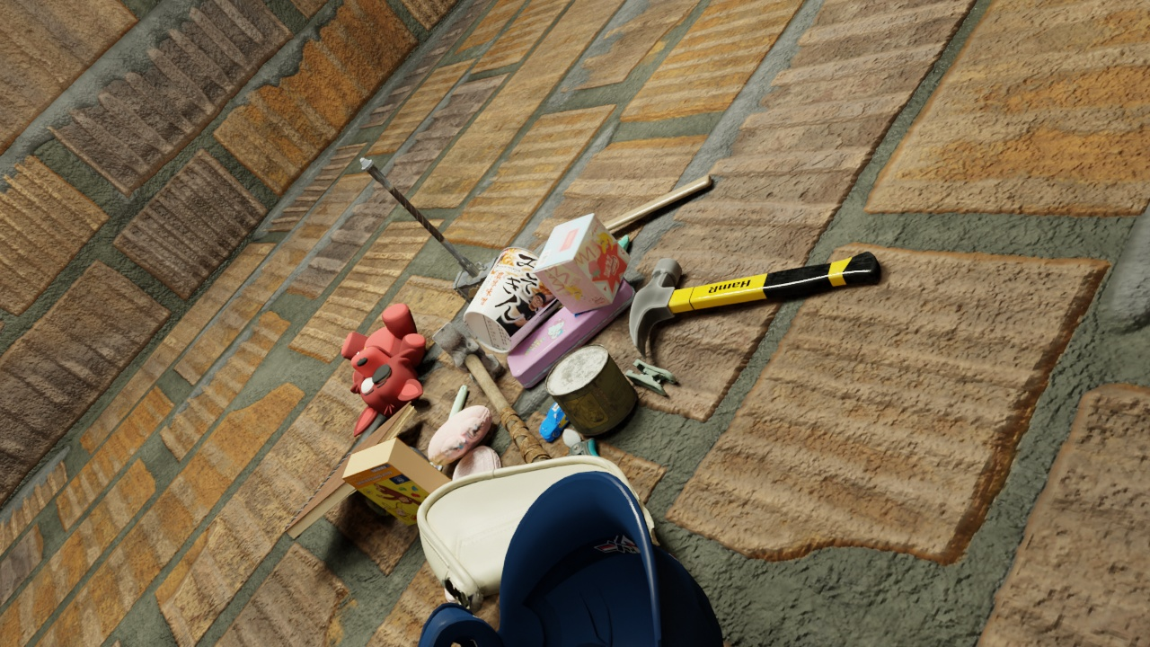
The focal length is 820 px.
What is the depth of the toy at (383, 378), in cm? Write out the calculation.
Edge pixels: (406, 304), (354, 435)
Real size ≈ 23.8 cm
Apparent size = sqrt((406 - 354)^2 + (435 - 304)^2) = 141 px
Distance = focal length * real size / apparent size = 820 * 23.8 / 141 = 138.4 cm
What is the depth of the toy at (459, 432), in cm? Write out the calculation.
Edge pixels: (431, 462), (487, 407)
Real size ≈ 10.9 cm
Apparent size = sqrt((487 - 431)^2 + (462 - 407)^2) = 78 px
Distance = focal length * real size / apparent size = 820 * 10.9 / 78 = 114.6 cm
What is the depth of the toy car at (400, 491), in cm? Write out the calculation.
Edge pixels: (420, 450), (384, 509)
Real size ≈ 10.0 cm
Apparent size = sqrt((420 - 384)^2 + (509 - 450)^2) = 69 px
Distance = focal length * real size / apparent size = 820 * 10.0 / 69 = 118.8 cm
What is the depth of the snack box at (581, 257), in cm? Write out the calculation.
Edge pixels: (552, 230), (613, 300)
Real size ≈ 13.0 cm
Apparent size = sqrt((613 - 552)^2 + (300 - 230)^2) = 93 px
Distance = focal length * real size / apparent size = 820 * 13.0 / 93 = 114.6 cm
